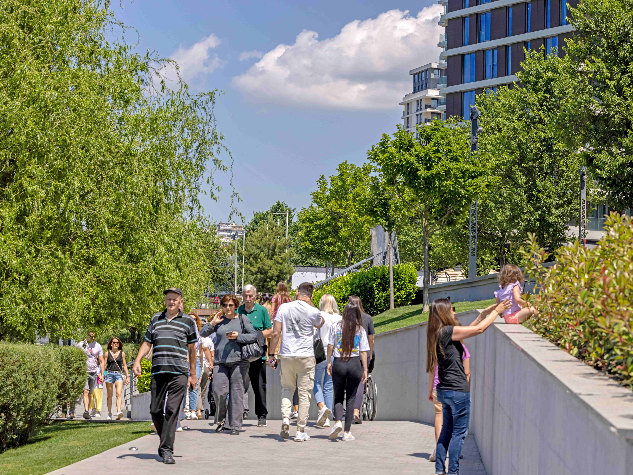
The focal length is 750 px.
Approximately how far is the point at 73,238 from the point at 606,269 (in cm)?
1229

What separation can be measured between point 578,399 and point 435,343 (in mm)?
3702

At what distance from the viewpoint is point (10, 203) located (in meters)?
13.1

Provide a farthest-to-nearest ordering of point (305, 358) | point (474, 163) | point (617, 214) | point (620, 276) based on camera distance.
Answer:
point (474, 163)
point (305, 358)
point (617, 214)
point (620, 276)

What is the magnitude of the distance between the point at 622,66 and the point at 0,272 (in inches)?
1029

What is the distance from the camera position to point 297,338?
29.6ft

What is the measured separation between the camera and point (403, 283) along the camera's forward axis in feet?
99.0

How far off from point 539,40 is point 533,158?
97.2 ft

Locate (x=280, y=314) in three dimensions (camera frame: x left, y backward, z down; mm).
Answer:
(430, -9006, 935)

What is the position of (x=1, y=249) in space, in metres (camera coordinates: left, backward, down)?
(5.23, -12.39, 0.20)

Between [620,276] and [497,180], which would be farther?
[497,180]

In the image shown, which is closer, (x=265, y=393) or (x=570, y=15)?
(x=265, y=393)

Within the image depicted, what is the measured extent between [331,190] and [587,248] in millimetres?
53610

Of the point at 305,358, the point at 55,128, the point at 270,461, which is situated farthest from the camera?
the point at 55,128

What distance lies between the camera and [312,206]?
60.0 metres

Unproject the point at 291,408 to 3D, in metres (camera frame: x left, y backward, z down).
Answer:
(0.32, -9.33, 2.14)

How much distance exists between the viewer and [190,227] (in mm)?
16444

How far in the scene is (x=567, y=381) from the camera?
3.22 meters

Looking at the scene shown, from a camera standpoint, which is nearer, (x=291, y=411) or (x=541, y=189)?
(x=291, y=411)

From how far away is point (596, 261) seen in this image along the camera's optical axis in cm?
458

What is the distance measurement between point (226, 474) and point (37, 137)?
846 cm

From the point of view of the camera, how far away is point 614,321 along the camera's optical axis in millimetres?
3070

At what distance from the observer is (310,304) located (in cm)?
909
